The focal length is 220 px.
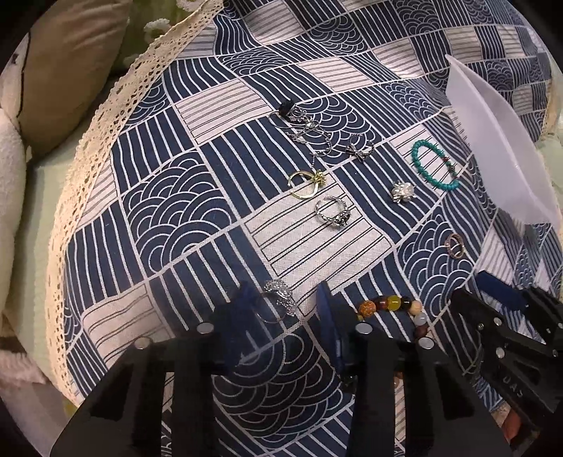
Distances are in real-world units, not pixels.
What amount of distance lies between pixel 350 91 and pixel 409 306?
0.705 feet

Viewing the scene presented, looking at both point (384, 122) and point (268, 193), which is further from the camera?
point (384, 122)

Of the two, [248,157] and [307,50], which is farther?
[307,50]

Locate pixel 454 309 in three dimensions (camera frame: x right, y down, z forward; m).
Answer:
(0.141, 0.061, 0.125)

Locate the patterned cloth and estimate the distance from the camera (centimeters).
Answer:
(197,197), 13.7 centimeters

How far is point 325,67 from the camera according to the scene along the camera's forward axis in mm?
203

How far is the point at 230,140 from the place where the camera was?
15.3cm

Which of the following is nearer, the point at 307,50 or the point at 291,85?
the point at 291,85

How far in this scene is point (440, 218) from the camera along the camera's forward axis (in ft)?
0.485

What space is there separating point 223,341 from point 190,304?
0.180 ft

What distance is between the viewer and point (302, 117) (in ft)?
0.544

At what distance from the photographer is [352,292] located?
0.413ft

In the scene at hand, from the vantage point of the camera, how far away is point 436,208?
149mm

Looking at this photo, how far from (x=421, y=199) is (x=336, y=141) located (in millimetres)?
86

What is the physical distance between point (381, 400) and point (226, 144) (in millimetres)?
173

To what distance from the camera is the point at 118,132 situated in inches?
5.79

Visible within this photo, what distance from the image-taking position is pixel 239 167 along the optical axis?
0.480ft

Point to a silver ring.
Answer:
(280, 299)

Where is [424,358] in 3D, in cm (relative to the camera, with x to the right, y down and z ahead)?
(5.0, 4.4, 5.4)
